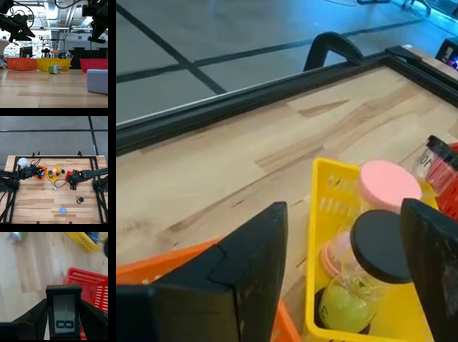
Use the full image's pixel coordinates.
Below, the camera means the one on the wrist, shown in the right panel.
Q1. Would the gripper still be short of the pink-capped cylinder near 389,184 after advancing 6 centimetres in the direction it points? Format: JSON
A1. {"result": true}

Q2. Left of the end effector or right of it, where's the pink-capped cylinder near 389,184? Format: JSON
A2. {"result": "right"}

